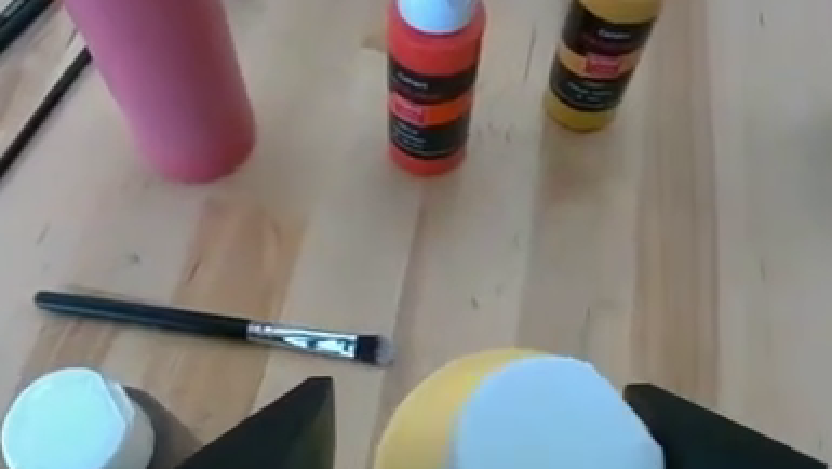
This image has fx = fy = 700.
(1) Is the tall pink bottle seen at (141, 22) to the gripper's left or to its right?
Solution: left
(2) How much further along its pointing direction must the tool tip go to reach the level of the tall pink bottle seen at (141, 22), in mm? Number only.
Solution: 133
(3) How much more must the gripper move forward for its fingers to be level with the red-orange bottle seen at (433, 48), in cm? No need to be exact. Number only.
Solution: 15
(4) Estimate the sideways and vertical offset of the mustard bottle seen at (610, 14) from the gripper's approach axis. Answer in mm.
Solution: right: 58 and up: 62
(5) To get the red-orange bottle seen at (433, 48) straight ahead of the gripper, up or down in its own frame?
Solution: up
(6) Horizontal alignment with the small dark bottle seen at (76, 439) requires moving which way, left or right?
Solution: left
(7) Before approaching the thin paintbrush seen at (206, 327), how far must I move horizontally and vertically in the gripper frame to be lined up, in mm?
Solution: left: 89 and down: 48
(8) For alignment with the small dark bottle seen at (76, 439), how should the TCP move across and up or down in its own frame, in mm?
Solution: left: 83 and down: 26
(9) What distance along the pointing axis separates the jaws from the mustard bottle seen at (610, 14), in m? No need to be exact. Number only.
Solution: 0.17
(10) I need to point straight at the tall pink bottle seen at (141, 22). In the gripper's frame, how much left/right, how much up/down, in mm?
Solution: left: 95 and up: 59
